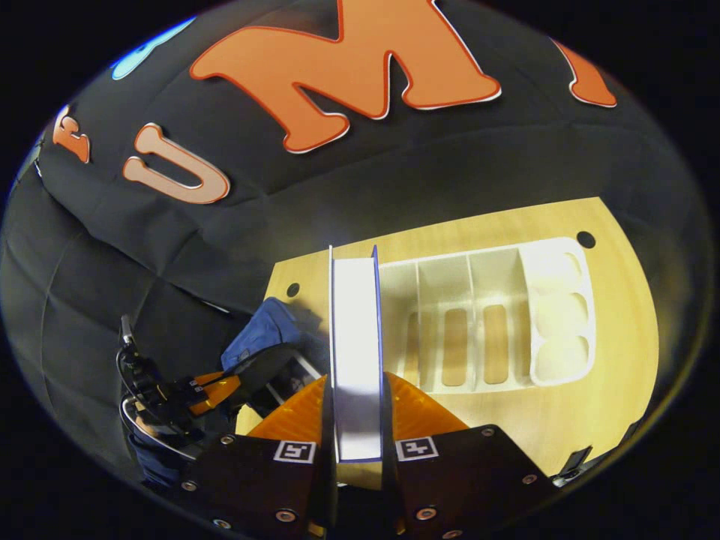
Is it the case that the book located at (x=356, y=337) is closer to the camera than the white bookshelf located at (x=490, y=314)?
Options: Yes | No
Yes
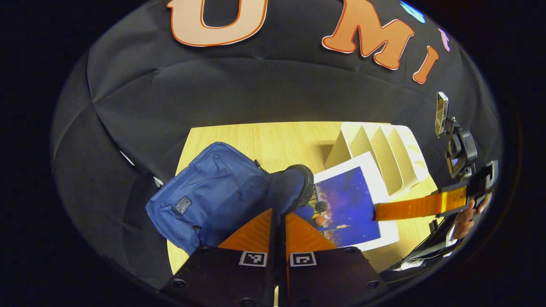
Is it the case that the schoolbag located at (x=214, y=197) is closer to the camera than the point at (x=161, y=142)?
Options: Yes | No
Yes
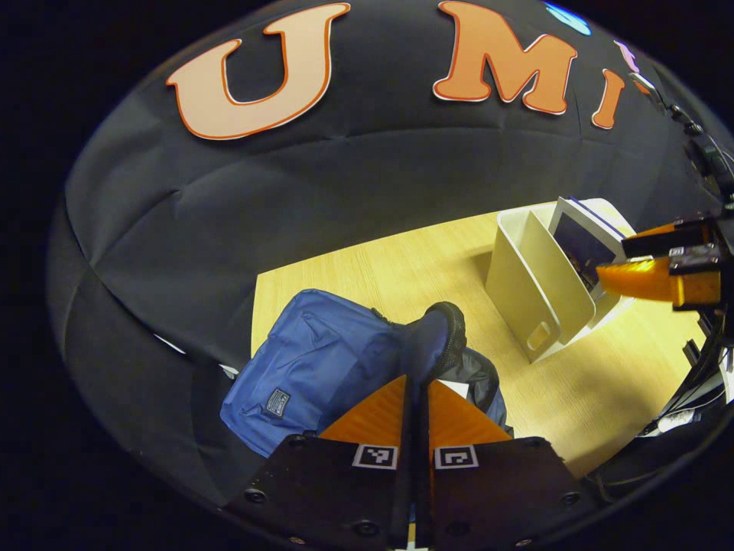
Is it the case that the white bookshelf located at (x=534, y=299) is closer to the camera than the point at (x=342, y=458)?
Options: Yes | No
No
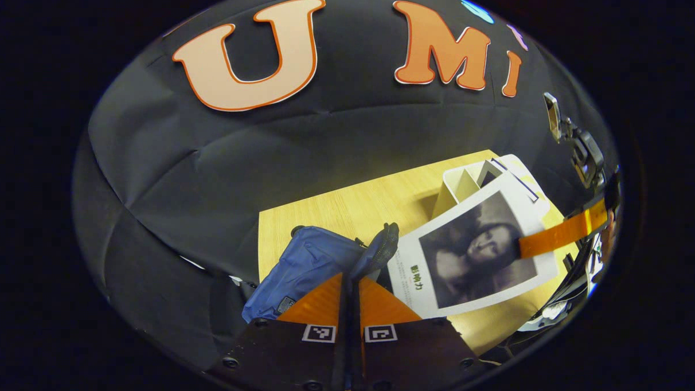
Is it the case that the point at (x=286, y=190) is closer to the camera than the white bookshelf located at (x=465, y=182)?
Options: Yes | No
No
